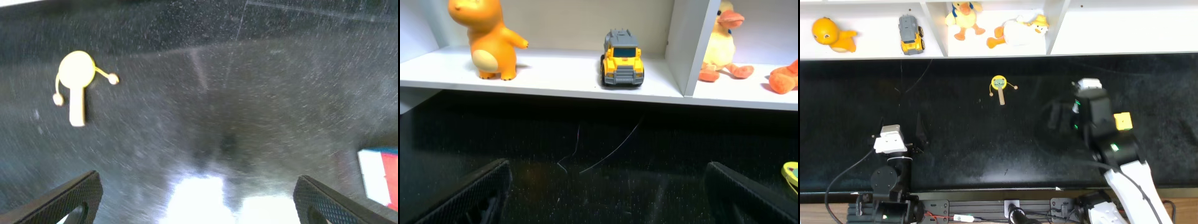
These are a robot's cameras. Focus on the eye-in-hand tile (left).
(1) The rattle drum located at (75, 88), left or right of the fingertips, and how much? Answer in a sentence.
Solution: The lateral shift required before the jaws line up with the rattle drum located at (75, 88) is 6.6 inches left.
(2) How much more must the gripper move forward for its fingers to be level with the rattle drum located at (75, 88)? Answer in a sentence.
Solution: The gripper's remaining advance to be level with the rattle drum located at (75, 88) is 7.1 inches.
